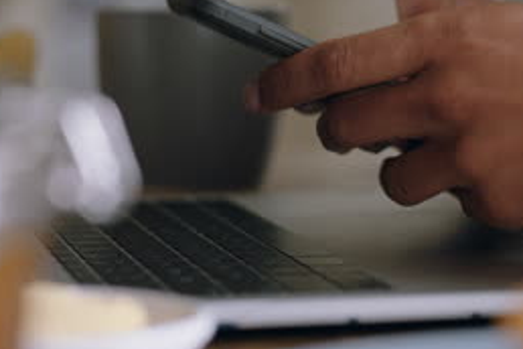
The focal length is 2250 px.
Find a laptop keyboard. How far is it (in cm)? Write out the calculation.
Position in the image: (203, 252)
Endpoints: (45, 240), (386, 285)
Size in the image = √((386 − 45)² + (285 − 240)²) = 344 px
Physical size ≈ 15.5 cm
Depth = focal length × physical size ÷ size in the image = 2250 × 15.5 ÷ 344 = 101.4 cm
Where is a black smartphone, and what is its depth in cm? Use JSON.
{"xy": [236, 23], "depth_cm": 101.6}
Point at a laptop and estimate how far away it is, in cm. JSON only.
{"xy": [311, 260], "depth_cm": 101.5}
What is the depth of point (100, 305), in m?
0.786
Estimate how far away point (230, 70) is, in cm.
137.4
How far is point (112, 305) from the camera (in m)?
0.786
